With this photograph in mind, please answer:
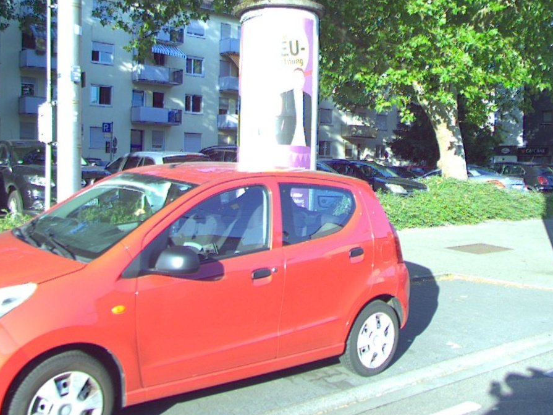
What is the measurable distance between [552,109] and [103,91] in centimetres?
3569

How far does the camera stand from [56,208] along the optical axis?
4.20 metres

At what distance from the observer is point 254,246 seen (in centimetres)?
415

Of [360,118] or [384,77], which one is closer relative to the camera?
[384,77]

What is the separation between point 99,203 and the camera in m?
3.77

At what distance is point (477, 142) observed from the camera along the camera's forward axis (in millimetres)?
39721

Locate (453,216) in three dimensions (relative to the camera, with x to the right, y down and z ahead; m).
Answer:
(3.91, 0.17, 14.09)

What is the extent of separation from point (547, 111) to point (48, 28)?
167 ft

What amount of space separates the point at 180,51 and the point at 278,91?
107ft

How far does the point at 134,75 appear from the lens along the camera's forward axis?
4110 centimetres

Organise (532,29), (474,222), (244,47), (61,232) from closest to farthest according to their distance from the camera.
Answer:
(61,232)
(244,47)
(474,222)
(532,29)

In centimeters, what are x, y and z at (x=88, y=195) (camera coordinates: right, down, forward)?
(-130, -8, 414)

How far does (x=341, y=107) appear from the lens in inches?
2172

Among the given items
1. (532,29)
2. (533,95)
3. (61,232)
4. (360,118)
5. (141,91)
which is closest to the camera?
(61,232)

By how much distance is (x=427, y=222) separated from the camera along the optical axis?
13.3 m

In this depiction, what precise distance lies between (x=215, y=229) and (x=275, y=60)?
644 centimetres

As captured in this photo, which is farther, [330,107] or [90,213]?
[330,107]

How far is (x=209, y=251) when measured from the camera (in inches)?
177

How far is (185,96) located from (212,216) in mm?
41262

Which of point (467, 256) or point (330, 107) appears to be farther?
point (330, 107)

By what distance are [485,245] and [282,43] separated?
15.8ft

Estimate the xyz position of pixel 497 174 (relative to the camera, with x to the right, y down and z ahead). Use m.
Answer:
(6.93, -1.04, 20.05)

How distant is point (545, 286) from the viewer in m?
7.96
